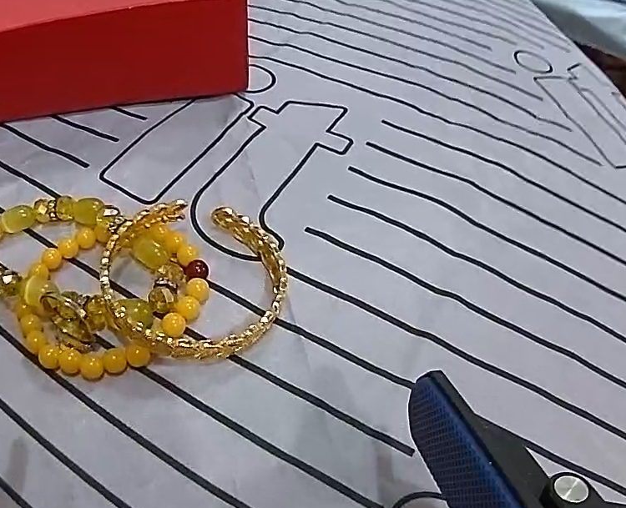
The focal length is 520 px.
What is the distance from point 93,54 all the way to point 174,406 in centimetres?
15.0

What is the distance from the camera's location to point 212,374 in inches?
5.83

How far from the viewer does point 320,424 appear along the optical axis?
142 mm

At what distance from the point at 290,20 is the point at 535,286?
205mm

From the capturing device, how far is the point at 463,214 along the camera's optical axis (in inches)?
7.74

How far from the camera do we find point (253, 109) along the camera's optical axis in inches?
8.92

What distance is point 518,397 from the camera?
15.1 cm

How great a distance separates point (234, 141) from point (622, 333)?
174 mm

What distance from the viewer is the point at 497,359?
6.25 inches

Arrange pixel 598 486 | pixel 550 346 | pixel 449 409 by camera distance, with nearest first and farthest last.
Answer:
1. pixel 449 409
2. pixel 598 486
3. pixel 550 346

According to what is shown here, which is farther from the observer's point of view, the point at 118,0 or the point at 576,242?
the point at 118,0

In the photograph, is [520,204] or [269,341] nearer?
[269,341]

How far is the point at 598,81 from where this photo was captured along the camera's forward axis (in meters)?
0.29

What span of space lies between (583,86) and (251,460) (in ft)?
0.92

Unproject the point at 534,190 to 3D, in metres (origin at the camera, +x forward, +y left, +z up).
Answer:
(0.209, -0.097, 0.026)

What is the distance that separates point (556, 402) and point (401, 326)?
59 mm

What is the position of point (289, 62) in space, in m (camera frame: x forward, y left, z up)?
(0.254, 0.010, 0.098)

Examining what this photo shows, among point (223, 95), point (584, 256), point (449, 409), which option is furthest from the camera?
point (223, 95)

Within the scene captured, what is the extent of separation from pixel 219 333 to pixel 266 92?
12.9 cm

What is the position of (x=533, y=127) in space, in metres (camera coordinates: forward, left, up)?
(0.239, -0.114, 0.061)

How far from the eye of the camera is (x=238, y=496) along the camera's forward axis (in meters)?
0.13

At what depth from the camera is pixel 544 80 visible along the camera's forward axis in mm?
269

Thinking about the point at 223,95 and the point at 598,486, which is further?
the point at 223,95
